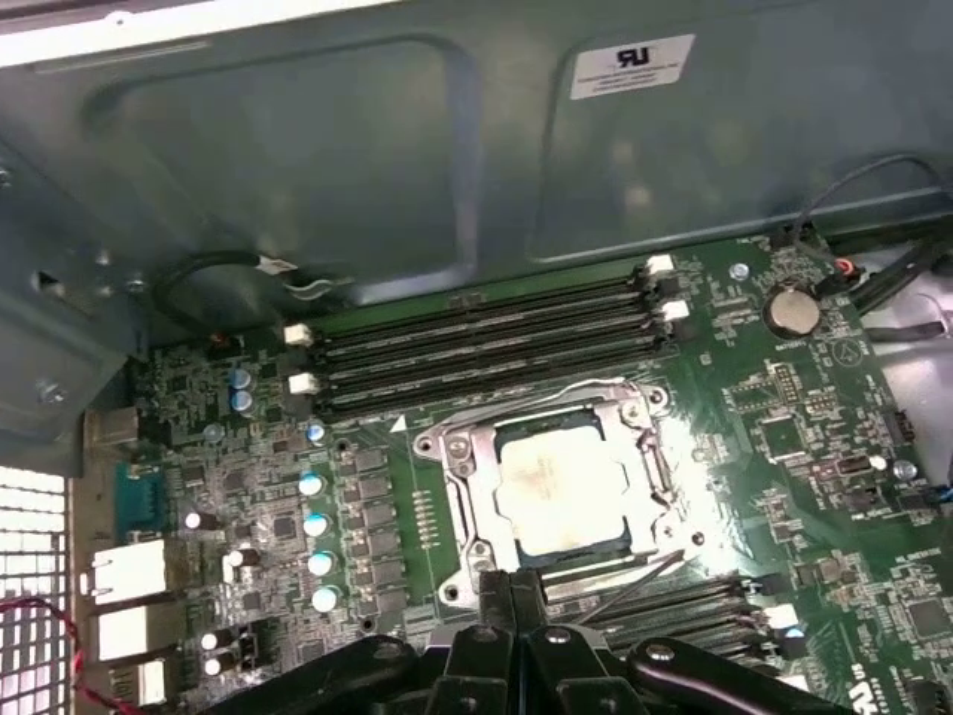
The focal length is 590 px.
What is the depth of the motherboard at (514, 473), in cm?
22.3
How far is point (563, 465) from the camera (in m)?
0.23
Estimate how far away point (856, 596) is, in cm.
21.8
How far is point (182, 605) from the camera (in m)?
0.22
